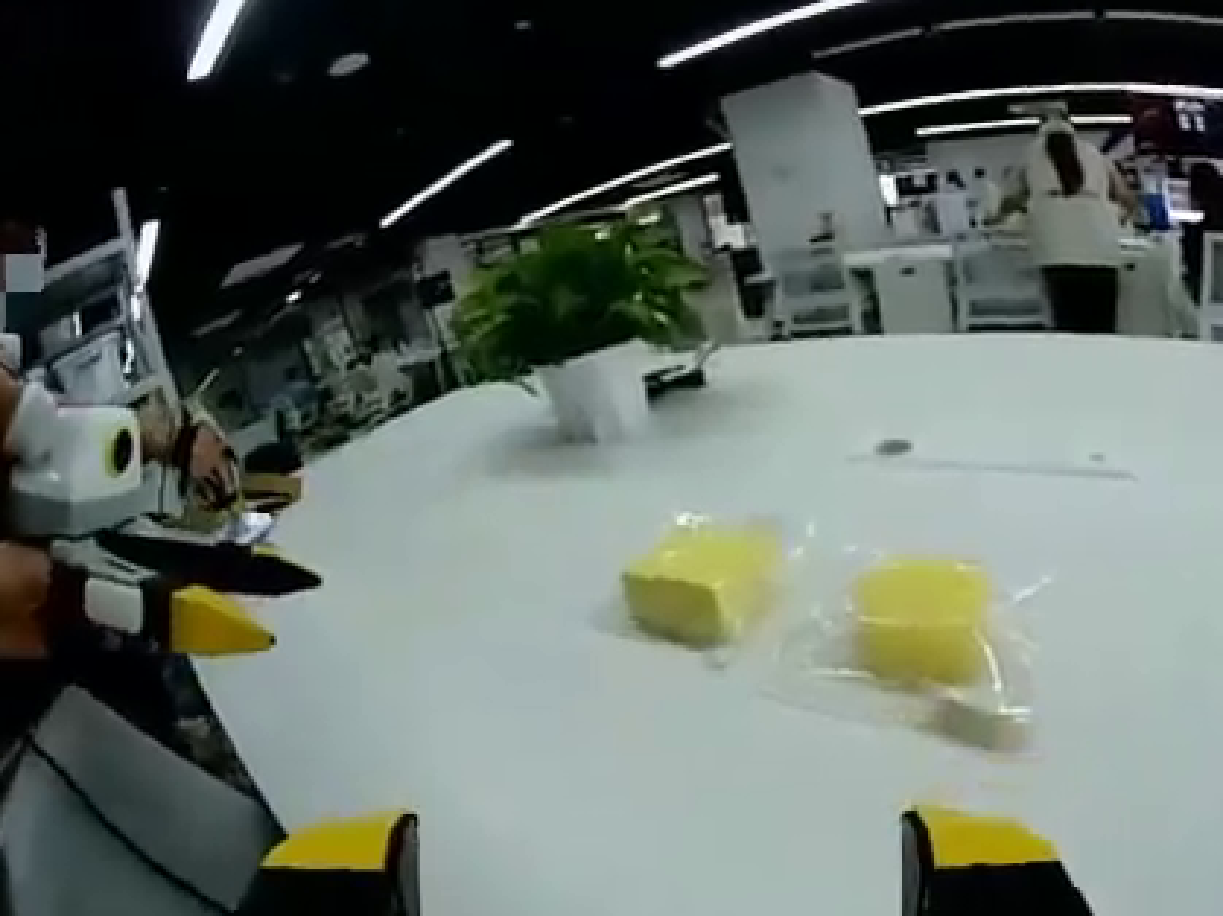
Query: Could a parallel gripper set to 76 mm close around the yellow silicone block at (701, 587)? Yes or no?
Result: No.
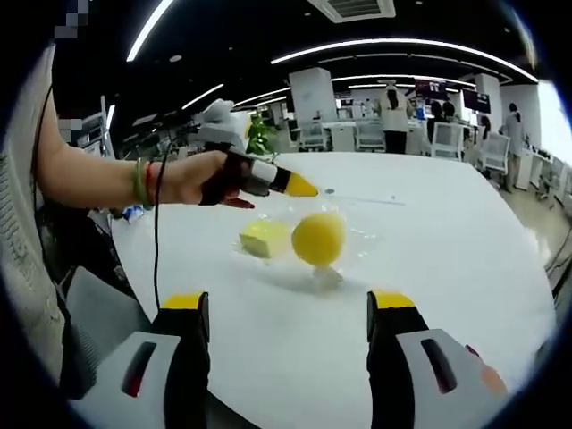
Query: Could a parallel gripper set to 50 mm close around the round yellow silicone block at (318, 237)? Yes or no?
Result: No.
